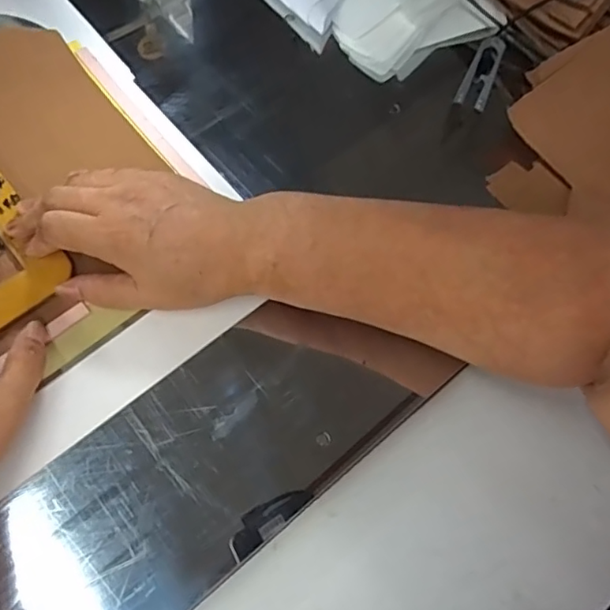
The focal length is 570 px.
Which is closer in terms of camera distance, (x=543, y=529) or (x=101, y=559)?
(x=101, y=559)

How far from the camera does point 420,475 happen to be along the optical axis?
35.7cm

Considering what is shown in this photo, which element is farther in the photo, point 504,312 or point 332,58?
point 332,58

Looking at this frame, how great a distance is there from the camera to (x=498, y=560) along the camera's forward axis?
0.338m

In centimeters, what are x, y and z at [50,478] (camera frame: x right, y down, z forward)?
(-14.5, 9.8, 30.9)

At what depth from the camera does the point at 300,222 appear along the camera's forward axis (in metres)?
0.320

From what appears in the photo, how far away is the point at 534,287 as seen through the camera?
0.282 meters

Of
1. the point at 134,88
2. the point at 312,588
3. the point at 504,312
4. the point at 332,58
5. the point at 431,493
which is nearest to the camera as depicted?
the point at 504,312

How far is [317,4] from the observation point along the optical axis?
0.449 meters

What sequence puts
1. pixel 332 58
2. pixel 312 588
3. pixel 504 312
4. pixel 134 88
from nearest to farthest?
pixel 504 312
pixel 312 588
pixel 134 88
pixel 332 58

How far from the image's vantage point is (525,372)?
30.6 cm

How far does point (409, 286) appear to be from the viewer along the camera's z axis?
0.995ft

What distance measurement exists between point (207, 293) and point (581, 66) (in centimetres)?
31.4

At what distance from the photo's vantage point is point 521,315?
0.287 meters

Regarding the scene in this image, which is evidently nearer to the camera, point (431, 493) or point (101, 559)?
point (101, 559)

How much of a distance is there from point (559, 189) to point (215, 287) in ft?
0.834

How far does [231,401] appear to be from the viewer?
1.114ft

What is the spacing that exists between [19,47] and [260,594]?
0.405m

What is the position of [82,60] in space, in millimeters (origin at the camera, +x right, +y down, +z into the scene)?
(-170, -186, 425)

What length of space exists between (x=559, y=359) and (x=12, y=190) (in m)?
0.351

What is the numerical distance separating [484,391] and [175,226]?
218 millimetres

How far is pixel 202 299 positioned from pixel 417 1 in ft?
0.981

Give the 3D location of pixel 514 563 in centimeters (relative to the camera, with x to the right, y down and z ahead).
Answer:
(12.2, 15.2, 33.7)
